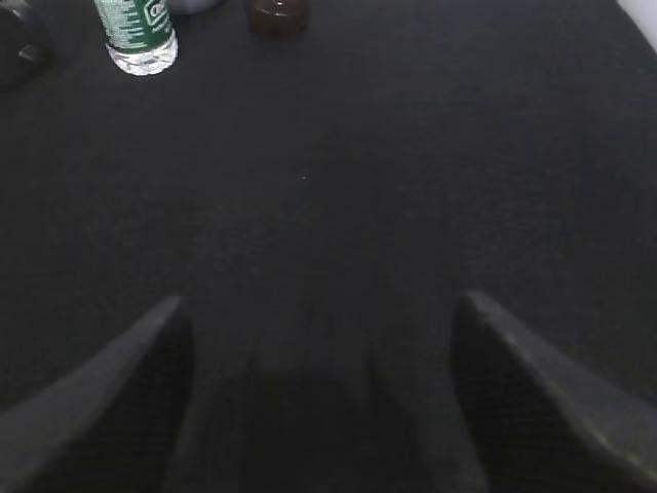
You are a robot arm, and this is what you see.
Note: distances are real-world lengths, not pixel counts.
> What's the distance between the spot at [603, 181] and the spot at [499, 178]? Tell me briefly.
About 0.063 m, straight-line.
> What's the distance between the spot at [529, 134] and the spot at [535, 179]? Tell me briefly.
About 0.041 m, straight-line.
> What's the distance between the spot at [287, 374] and the spot at [359, 290]? Tell me briefly.
About 0.060 m, straight-line.
> From the camera, how far is the spot at [499, 178]? Tell me briefly.
Looks like 0.325 m.
